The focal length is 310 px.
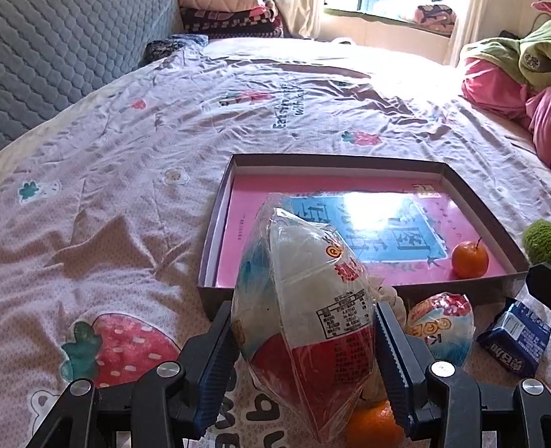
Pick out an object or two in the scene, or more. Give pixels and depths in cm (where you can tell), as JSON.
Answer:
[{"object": "small orange fruit", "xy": [470, 259], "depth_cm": 24.6}, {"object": "clear-wrapped red-and-white egg-shaped toy packet", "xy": [309, 316]}]

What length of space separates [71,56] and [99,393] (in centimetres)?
98.0

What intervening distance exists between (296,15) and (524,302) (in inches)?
103.92

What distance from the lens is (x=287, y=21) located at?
2178mm

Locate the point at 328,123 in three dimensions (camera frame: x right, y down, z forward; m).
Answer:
(0.096, -0.186, 0.552)

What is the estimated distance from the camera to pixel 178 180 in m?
0.38

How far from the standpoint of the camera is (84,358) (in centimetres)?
19.4

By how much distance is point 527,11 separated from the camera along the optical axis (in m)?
1.88

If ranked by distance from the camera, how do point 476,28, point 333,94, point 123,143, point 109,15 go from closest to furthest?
point 123,143, point 333,94, point 109,15, point 476,28

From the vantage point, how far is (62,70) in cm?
64.9

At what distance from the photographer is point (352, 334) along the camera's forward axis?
3.27 inches

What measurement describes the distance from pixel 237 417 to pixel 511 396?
0.17m

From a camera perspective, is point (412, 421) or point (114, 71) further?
point (114, 71)

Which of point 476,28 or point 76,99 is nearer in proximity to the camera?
point 76,99

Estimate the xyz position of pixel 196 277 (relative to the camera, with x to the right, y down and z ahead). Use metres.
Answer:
(-0.071, 0.047, 0.269)

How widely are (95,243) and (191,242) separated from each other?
10.8cm

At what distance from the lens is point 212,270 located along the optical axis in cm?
26.6

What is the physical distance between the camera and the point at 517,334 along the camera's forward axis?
7.24 inches
